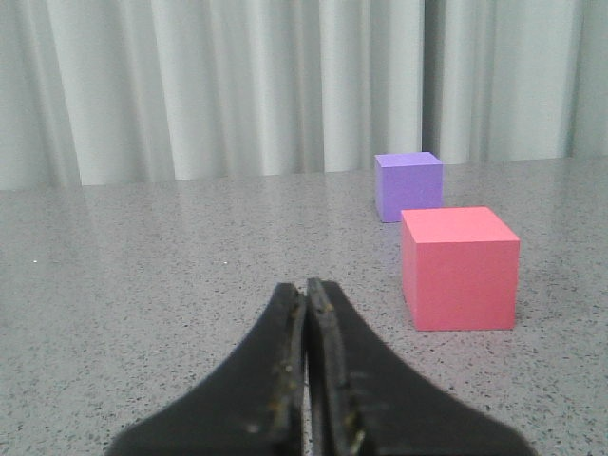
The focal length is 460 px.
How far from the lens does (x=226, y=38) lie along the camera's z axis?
68.8 cm

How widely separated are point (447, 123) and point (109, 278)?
52.0 centimetres

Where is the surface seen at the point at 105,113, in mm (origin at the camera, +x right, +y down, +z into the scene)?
(-298, -140, 702)

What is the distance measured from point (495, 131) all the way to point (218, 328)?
0.582 meters

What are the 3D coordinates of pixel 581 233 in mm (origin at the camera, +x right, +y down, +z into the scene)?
(251, 24, 426)

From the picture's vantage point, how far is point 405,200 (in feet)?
1.567

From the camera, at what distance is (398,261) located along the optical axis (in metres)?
0.394

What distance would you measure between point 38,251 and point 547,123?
0.686 m

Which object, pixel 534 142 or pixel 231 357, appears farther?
pixel 534 142

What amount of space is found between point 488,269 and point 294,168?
48.7cm

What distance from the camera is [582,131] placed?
0.730 meters

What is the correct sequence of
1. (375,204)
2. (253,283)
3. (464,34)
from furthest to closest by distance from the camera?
(464,34)
(375,204)
(253,283)

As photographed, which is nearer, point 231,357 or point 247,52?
point 231,357

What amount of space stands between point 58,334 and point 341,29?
52.7 centimetres

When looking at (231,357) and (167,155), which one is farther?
(167,155)

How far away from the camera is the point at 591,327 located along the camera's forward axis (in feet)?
0.945

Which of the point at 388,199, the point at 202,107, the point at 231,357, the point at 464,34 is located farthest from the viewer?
the point at 202,107

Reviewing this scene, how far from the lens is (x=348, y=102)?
69.7 centimetres

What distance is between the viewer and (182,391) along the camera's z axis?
0.254 metres

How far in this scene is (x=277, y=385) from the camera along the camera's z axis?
0.233 ft

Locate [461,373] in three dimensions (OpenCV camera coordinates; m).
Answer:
(0.085, 0.091, 0.255)

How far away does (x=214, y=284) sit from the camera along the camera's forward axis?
376 millimetres

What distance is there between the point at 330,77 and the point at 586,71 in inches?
15.22
